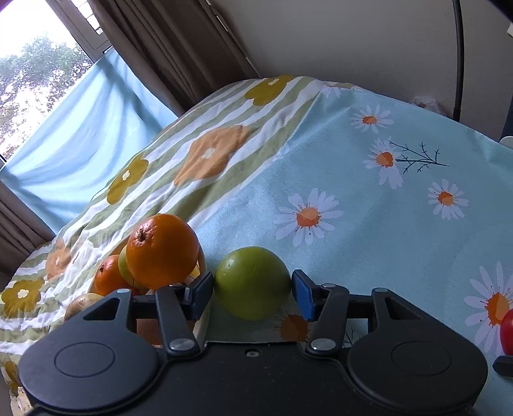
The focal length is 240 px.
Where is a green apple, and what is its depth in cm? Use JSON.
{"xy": [252, 282], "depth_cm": 14.0}
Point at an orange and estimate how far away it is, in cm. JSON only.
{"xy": [162, 251], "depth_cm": 15.9}
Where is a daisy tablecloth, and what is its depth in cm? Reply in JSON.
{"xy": [369, 208], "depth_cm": 18.5}
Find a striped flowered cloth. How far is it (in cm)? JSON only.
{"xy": [208, 154], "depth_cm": 72.9}
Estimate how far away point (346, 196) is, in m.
0.20
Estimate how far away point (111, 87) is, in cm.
106.4
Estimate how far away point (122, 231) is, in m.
0.73
